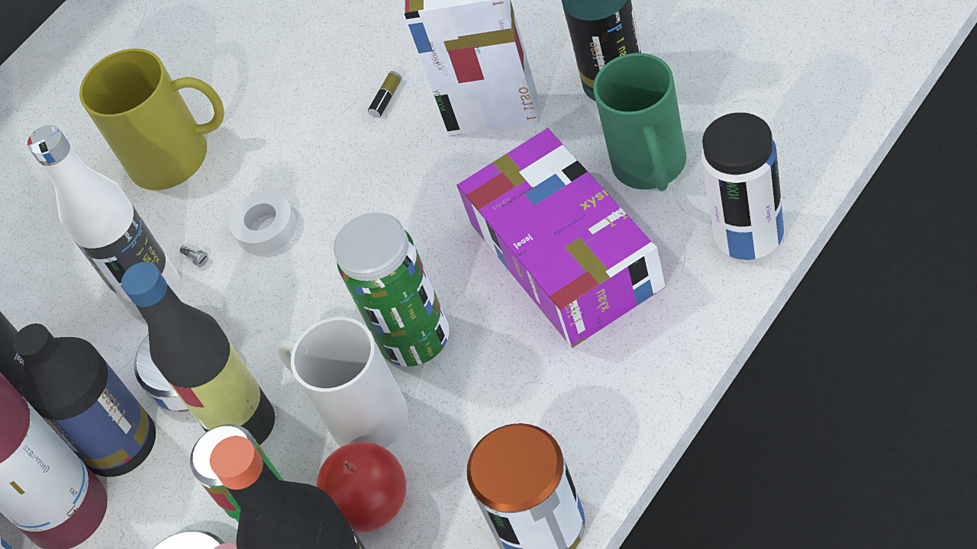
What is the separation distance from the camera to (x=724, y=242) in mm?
1330

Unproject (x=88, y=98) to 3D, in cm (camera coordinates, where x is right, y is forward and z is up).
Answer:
(-38.4, 148.4, 16.9)

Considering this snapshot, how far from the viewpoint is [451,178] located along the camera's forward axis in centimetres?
146.6

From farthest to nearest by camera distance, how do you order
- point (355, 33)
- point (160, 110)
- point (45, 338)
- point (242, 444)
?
1. point (355, 33)
2. point (160, 110)
3. point (45, 338)
4. point (242, 444)

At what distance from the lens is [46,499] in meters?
1.26

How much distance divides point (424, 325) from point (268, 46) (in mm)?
452

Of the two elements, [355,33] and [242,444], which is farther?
[355,33]

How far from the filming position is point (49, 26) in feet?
5.61

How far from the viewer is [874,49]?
56.93 inches

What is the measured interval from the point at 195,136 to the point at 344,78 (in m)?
0.16

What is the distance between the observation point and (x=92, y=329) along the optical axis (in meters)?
1.46

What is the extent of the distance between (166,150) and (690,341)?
0.55 m

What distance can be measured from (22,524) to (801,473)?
45.15 inches

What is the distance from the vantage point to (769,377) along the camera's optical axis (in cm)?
218.6

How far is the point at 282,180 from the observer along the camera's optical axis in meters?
1.51

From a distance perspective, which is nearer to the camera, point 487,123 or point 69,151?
point 69,151

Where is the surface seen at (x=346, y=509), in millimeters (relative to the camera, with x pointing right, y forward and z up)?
(-112, 1226, -187)
